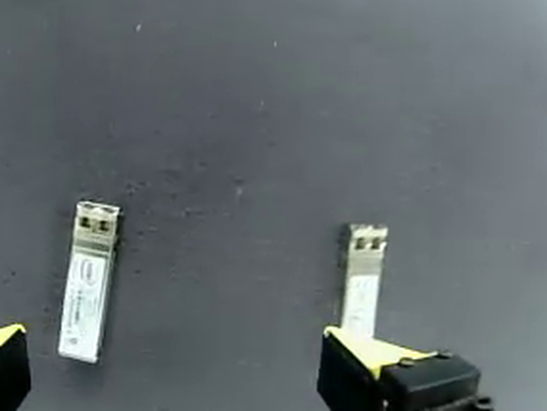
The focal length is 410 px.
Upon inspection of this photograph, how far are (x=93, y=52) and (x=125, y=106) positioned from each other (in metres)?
0.025

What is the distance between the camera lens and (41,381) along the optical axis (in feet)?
0.402

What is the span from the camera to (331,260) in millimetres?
148

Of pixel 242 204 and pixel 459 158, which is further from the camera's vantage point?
pixel 459 158

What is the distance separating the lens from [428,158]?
15.9cm

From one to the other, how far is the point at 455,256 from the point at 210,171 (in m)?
0.110

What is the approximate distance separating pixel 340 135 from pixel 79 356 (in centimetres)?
12.4

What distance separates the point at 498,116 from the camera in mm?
169

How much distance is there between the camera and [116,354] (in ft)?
0.426

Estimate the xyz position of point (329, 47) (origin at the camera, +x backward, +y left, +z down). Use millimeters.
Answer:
(-149, -24, -61)

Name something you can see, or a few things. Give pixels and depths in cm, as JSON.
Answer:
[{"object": "optical module", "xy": [91, 277], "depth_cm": 12.2}]

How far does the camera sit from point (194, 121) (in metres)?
0.137

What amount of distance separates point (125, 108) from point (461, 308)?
16.1 cm

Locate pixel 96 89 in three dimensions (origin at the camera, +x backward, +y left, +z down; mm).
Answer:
(-129, 61, -42)

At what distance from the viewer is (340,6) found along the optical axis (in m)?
0.151

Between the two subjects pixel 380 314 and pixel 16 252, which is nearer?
pixel 16 252

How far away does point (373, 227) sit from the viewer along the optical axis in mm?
146

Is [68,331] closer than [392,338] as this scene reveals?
Yes
